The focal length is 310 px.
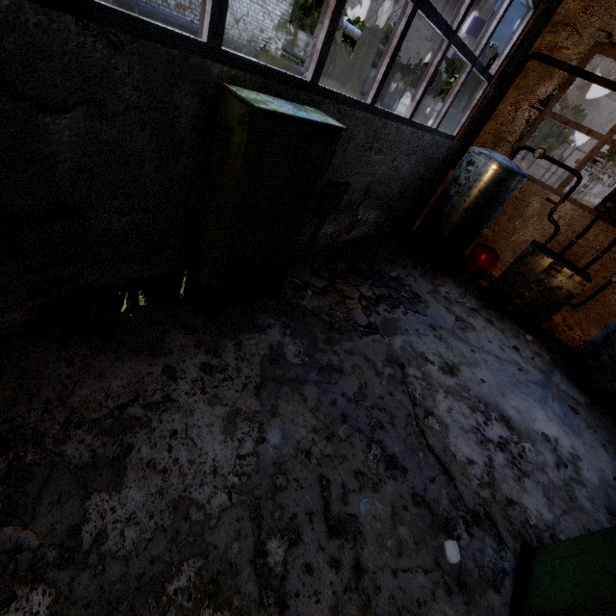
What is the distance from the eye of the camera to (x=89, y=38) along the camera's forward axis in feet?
6.36

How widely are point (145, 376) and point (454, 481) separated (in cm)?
367

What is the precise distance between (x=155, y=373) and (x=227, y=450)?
3.60 ft

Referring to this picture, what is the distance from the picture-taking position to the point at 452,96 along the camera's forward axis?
5816 millimetres

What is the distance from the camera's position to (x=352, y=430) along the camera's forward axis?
3576mm

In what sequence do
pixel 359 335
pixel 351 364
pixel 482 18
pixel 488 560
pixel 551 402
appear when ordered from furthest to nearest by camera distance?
1. pixel 482 18
2. pixel 551 402
3. pixel 359 335
4. pixel 351 364
5. pixel 488 560

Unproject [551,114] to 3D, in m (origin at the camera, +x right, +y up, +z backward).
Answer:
(5.41, 4.30, -6.82)

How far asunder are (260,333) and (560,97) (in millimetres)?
8220

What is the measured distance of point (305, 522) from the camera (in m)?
2.74

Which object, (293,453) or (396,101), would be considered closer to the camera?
(293,453)

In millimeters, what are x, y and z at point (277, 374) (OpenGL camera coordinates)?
(-372, -820, -3775)

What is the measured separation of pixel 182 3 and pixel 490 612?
31.2 metres

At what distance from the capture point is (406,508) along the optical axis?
3174 millimetres

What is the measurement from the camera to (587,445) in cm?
511

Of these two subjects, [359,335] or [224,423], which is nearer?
[224,423]

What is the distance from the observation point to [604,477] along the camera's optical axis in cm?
468

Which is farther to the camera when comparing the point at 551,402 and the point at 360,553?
the point at 551,402

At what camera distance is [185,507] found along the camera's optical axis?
2488 millimetres

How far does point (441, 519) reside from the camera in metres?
3.23

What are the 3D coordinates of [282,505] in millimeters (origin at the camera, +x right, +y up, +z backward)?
(-229, -1775, -2764)

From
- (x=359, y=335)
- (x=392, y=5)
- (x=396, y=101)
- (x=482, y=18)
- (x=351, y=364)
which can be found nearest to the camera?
(x=351, y=364)

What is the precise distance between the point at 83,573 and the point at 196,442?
3.53 ft

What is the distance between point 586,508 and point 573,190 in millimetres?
6118
